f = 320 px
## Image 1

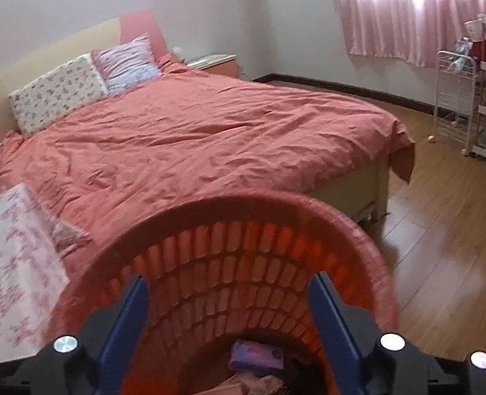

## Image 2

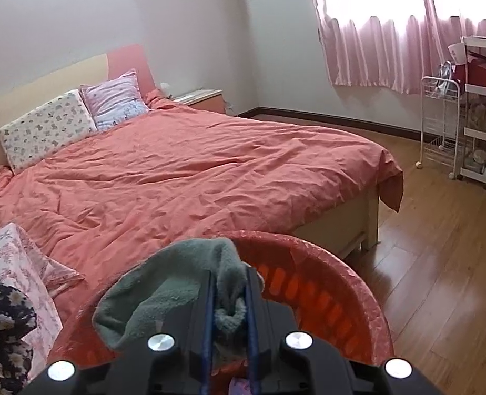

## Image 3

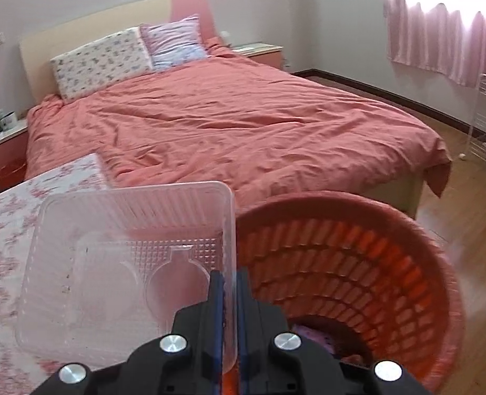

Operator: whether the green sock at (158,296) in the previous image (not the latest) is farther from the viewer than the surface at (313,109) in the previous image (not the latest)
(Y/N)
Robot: N
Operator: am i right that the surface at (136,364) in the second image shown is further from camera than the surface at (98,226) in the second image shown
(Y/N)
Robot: N
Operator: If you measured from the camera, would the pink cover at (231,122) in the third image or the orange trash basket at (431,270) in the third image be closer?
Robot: orange trash basket
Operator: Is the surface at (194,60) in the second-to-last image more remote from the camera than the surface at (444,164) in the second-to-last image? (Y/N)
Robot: Y
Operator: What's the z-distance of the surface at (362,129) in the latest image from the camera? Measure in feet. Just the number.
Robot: 3.4
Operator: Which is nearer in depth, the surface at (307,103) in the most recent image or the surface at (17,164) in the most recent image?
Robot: surface at (307,103) in the most recent image
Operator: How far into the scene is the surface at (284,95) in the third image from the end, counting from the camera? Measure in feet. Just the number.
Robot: 4.4
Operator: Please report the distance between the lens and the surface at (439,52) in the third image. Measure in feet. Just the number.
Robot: 6.1
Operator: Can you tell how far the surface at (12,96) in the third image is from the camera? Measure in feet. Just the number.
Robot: 6.3
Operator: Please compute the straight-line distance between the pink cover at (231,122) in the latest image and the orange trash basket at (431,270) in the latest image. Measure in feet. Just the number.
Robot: 3.4
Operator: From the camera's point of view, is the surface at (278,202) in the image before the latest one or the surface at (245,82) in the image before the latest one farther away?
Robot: surface at (245,82) in the image before the latest one
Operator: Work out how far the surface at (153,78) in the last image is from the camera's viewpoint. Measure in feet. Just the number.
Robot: 6.5
